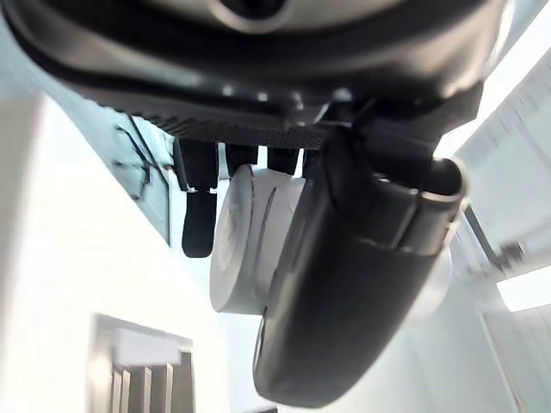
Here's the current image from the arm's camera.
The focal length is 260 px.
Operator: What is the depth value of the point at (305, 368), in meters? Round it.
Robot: 0.07
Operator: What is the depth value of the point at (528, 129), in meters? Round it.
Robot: 1.56
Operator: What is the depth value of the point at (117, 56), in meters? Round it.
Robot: 0.04
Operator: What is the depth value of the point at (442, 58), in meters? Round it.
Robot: 0.04
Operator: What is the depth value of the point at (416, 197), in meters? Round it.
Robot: 0.05
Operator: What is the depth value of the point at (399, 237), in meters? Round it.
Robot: 0.05
